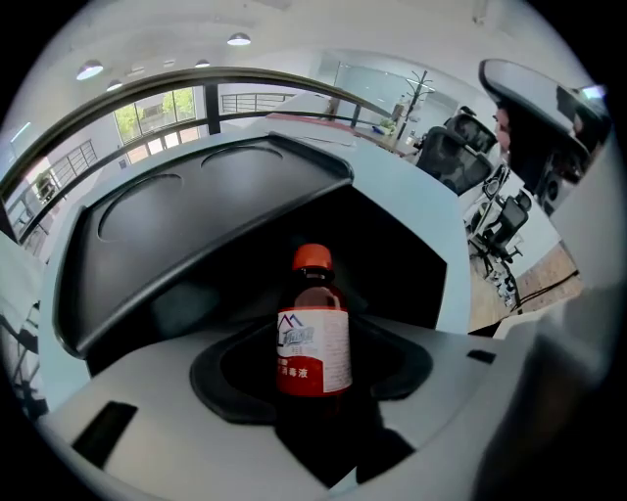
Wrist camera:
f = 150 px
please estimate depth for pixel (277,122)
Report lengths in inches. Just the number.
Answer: 14.5
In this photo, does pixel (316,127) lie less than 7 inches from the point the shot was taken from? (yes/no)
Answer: no
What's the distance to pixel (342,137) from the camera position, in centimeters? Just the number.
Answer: 41.2
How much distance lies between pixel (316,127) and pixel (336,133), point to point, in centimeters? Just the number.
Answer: 6.6
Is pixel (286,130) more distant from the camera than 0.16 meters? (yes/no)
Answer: yes
